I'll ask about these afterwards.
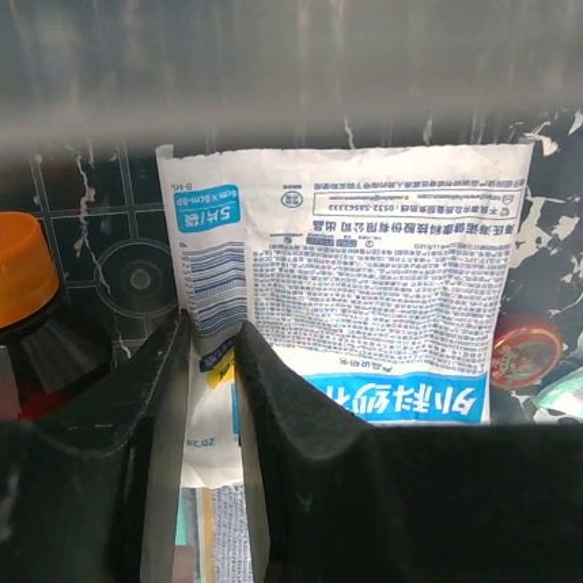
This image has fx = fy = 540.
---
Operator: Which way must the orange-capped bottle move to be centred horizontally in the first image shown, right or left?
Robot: Right
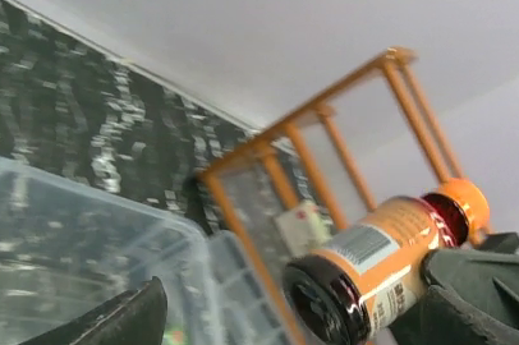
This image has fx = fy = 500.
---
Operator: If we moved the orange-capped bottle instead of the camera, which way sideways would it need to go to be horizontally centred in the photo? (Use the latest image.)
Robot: Left
